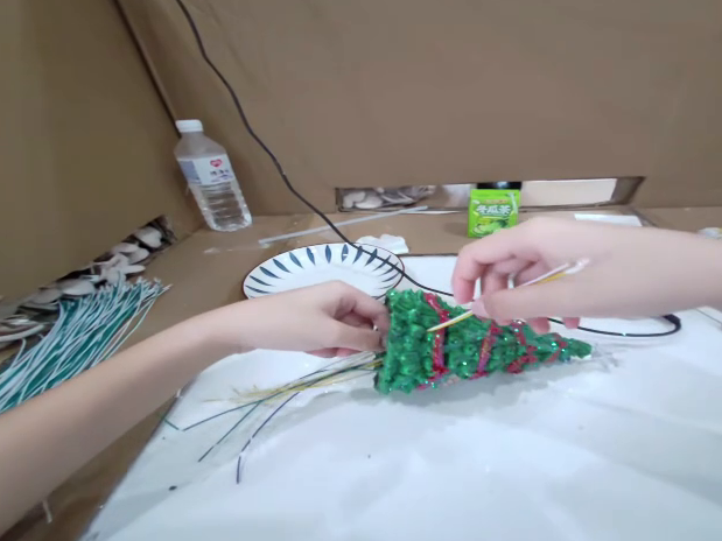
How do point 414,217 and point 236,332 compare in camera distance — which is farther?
point 414,217

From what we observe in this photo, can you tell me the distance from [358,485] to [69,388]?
174mm

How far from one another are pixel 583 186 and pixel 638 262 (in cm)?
55.6

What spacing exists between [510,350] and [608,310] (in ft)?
0.420

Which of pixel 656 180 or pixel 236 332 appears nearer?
pixel 236 332

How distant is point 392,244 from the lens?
479 mm

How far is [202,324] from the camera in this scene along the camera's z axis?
0.207m

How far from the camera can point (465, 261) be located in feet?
0.635

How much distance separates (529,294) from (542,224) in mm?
44

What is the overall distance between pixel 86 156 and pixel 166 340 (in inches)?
15.31

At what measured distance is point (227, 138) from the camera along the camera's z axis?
1.960ft

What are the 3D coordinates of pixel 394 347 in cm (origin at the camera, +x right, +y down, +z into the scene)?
(2.2, 6.5, 23.5)

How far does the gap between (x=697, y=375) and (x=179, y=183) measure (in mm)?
704

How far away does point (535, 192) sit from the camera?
604 millimetres

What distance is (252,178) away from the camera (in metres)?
0.630

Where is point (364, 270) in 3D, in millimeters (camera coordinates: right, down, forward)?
(7, 1, 473)

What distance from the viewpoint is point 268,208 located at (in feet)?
2.195

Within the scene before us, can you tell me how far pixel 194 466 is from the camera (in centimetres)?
25.4

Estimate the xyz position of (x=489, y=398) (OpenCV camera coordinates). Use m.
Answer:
(0.097, 0.128, 0.270)

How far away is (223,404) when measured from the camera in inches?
11.10
